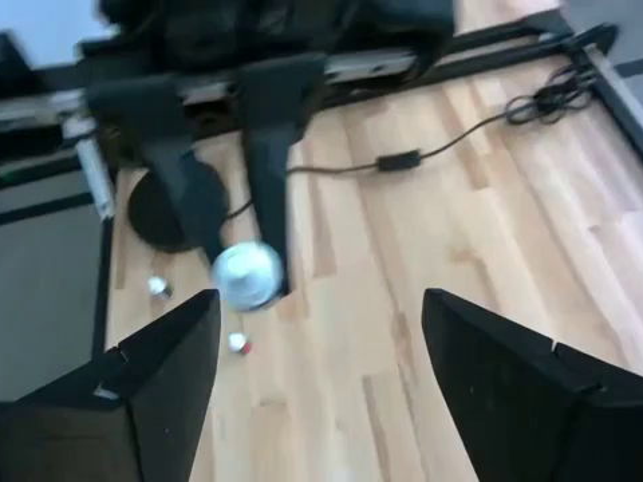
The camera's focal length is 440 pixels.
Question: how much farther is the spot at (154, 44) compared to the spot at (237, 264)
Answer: 2.9 cm.

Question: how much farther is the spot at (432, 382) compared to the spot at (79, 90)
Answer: 34.8 cm.

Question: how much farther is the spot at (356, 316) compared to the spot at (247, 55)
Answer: 38.2 cm.

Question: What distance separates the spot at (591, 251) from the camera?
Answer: 53.5 cm.

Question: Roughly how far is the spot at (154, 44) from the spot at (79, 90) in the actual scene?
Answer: 2.9 cm.

